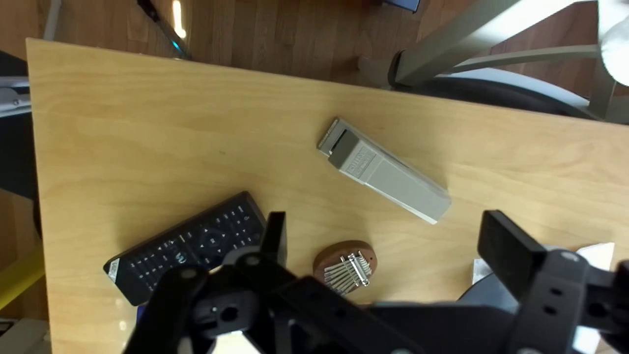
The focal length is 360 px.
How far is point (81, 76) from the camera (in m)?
0.33
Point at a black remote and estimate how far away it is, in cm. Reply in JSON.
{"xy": [191, 249], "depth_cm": 35.1}
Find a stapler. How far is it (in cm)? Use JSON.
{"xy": [395, 174], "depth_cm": 31.5}
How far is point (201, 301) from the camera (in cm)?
10.1
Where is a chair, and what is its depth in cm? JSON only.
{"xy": [442, 59], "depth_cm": 44.7}
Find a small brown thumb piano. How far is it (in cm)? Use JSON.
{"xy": [347, 268], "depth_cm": 37.4}
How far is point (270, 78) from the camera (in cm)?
33.5
